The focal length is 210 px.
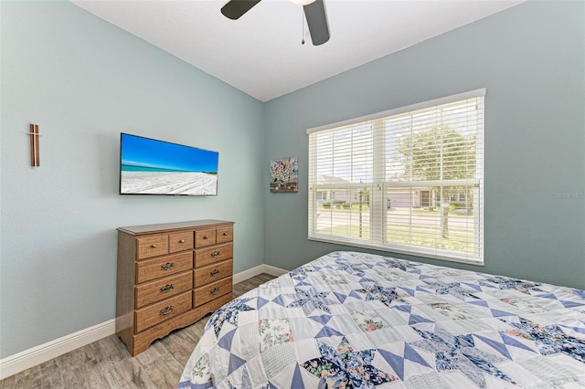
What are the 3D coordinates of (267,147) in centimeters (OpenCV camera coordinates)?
(-41, -77, 347)

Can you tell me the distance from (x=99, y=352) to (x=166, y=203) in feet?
4.39

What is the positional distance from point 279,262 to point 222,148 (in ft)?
6.22

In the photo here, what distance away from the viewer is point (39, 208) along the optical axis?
160 cm

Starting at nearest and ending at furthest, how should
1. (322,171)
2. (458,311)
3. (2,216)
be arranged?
(458,311) < (2,216) < (322,171)

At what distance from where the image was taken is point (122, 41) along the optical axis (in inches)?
79.1

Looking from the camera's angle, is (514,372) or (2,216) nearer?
(514,372)

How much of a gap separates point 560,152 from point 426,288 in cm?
148

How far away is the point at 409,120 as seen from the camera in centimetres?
224

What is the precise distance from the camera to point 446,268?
170 cm

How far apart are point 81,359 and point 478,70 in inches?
159

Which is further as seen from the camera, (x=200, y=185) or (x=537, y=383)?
(x=200, y=185)

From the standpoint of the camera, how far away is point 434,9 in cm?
180

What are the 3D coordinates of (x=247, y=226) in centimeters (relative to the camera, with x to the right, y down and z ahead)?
(-69, 48, 326)

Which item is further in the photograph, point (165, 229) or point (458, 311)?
point (165, 229)

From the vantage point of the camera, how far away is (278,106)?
332 cm

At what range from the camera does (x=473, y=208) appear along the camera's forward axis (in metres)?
1.93

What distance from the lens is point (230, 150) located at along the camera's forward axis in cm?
301

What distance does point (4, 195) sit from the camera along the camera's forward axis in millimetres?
1469

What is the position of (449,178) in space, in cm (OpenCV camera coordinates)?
(150, -15, 203)

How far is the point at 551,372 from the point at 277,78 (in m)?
3.18

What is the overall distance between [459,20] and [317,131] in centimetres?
168

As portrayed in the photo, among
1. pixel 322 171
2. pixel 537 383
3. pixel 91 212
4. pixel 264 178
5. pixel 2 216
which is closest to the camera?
pixel 537 383
